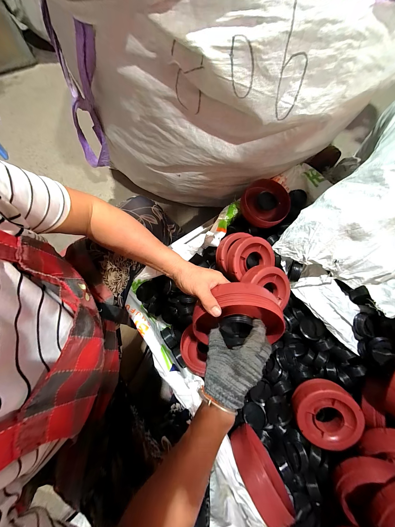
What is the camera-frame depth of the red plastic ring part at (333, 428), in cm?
48.9
